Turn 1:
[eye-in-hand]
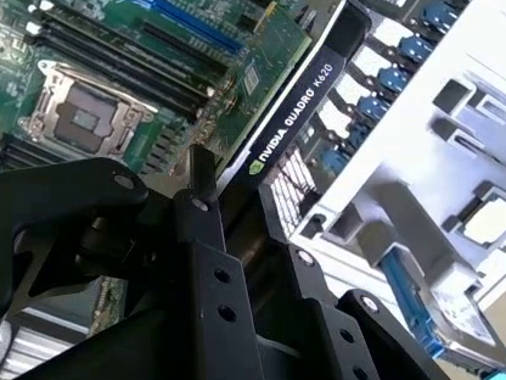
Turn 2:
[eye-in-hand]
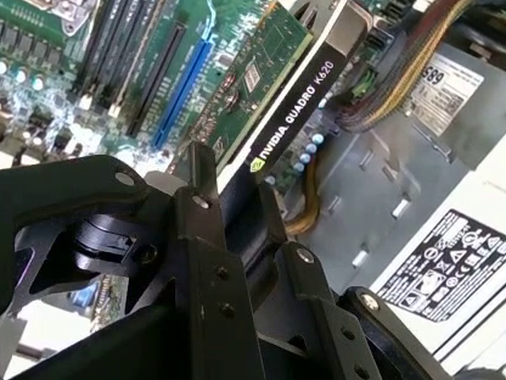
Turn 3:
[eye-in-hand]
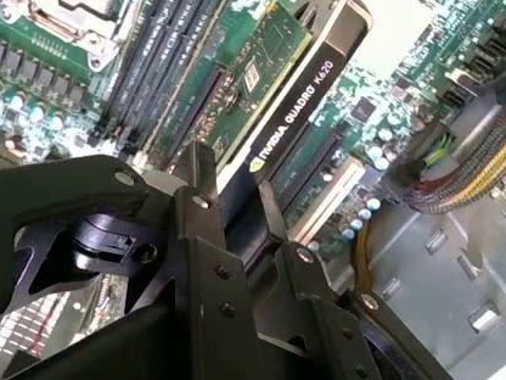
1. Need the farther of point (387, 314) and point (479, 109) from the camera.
point (479, 109)
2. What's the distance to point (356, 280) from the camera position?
12.1 inches
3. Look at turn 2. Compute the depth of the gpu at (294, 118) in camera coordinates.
6.3 inches
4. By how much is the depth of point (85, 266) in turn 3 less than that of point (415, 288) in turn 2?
6.5 inches
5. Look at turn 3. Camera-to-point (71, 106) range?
11.4 inches
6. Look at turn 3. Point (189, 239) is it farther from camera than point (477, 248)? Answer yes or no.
no
